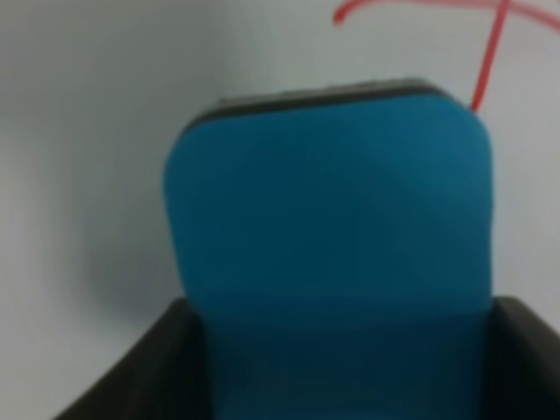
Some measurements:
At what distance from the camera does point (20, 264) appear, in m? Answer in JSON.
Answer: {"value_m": 0.174}
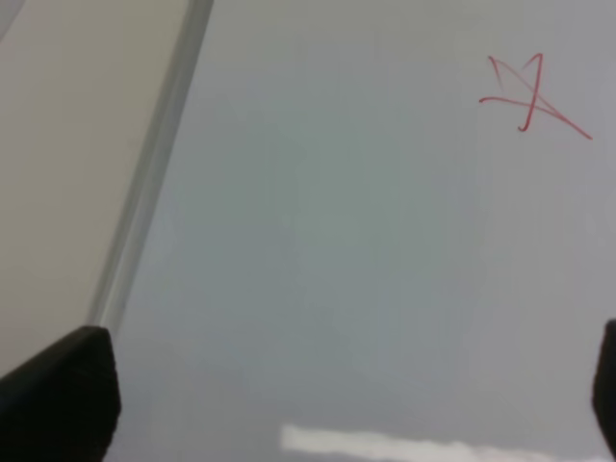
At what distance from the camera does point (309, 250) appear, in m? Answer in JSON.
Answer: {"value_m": 0.333}
